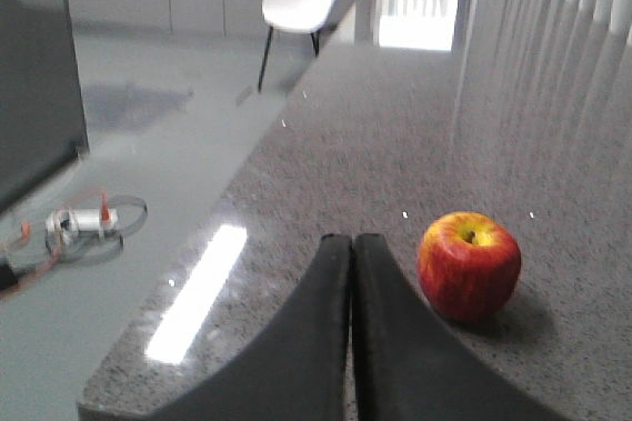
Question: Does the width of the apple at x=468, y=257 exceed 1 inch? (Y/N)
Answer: Y

